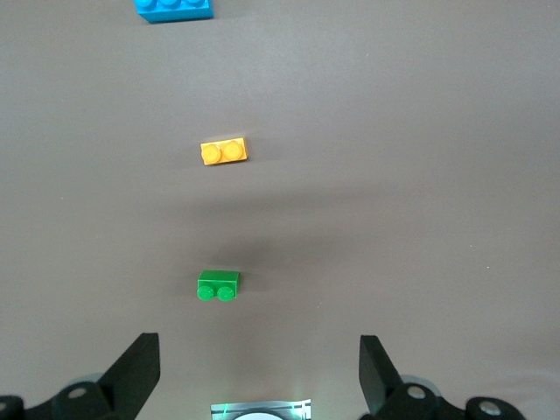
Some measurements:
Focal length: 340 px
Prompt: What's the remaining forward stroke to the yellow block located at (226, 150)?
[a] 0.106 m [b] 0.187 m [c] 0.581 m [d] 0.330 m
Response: d

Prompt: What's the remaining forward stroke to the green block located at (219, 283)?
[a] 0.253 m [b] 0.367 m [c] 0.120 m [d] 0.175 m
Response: b

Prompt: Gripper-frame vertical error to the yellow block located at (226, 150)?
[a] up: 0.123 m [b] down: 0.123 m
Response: a

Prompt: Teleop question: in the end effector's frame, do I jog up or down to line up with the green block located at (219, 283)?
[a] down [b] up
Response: a

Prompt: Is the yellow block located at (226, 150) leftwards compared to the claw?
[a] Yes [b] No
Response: a

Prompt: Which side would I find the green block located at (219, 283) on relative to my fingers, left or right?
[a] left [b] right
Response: a

